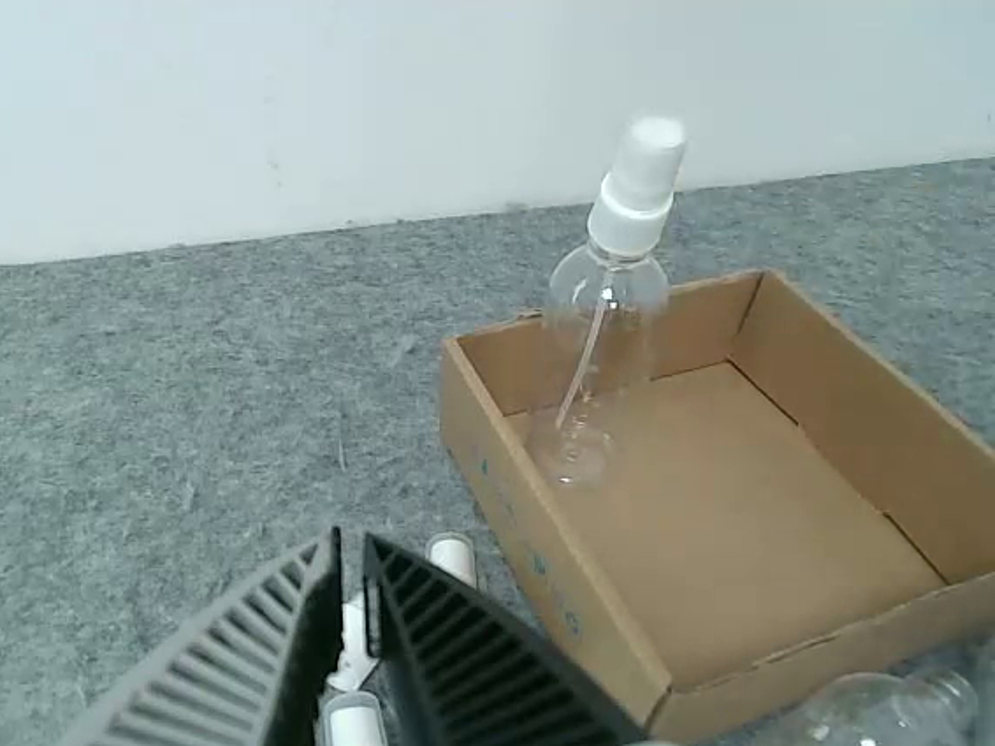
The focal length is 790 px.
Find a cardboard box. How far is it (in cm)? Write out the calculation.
Location: (531, 505)
Endpoints: (510, 566), (931, 398)
Size in the image = √((931 - 510)² + (566 - 398)²) = 453 px
Actual size ≈ 15.8 cm
Distance from the camera = focal length · actual size / size in the image = 790 · 15.8 / 453 = 27.6 cm
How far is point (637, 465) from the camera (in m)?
0.323
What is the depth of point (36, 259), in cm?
40.6
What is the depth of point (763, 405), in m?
0.348
